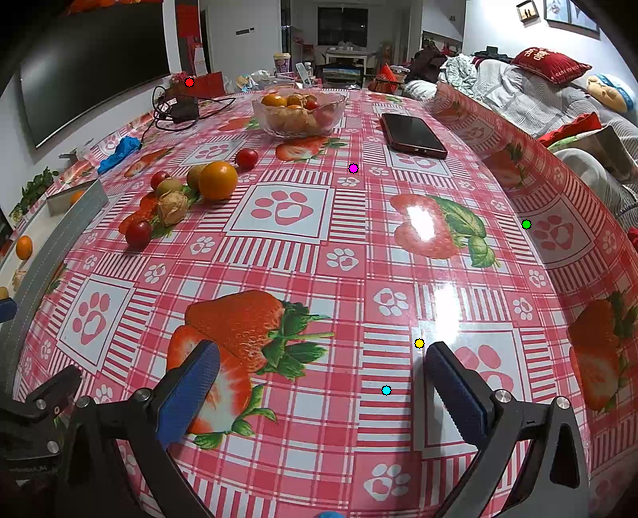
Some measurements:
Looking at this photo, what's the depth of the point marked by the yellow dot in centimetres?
11.4
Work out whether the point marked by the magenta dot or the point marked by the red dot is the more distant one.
point marked by the red dot
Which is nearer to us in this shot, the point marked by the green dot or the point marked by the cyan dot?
point marked by the cyan dot
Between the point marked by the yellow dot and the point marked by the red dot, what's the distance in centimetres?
268.5
